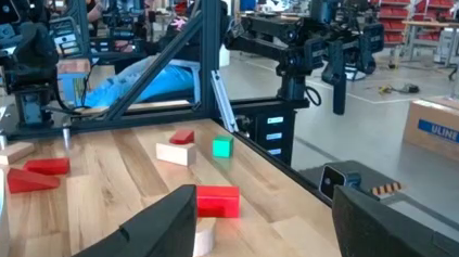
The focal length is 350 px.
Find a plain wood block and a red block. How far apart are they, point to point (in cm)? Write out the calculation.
Plain wood block: pixel (15, 151), depth ≈ 59.0 cm
Red block: pixel (216, 197), depth ≈ 44.0 cm
Difference across the image ≈ 35.3 cm
Depth difference = 59.0 − 44.0 = 15.0 cm
Distance = √(difference across the image² + depth difference²) = √(35.3² + 15.0²) = 38.4 cm
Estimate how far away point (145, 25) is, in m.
1.956
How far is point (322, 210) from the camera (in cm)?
46.8
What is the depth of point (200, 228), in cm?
37.5
